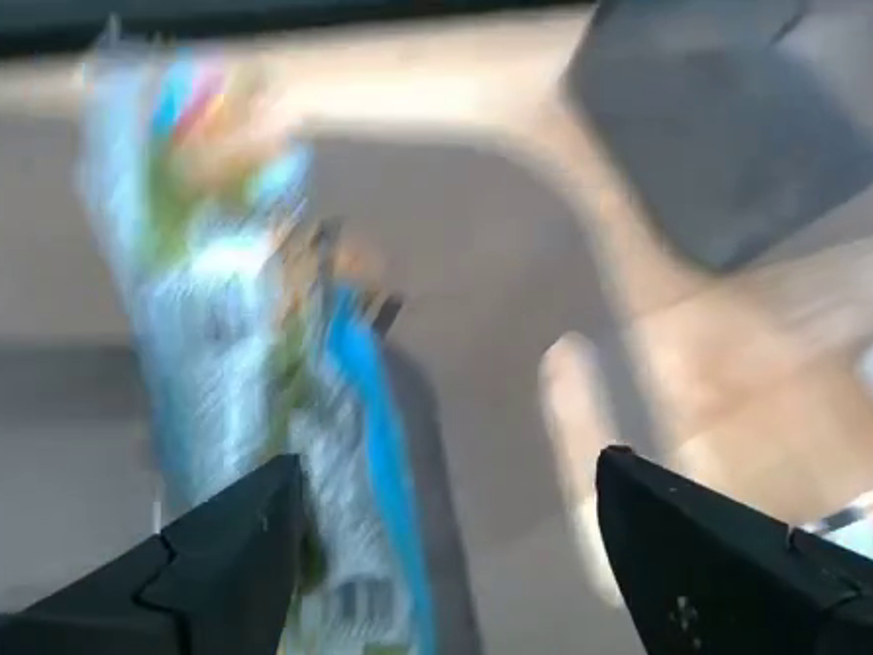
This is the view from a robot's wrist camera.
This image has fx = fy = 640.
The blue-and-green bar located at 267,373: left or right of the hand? Left.
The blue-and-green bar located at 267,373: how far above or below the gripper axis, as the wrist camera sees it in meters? Up: 0.011 m.
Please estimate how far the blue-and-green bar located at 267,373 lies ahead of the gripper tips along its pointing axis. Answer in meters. Around 0.018 m.
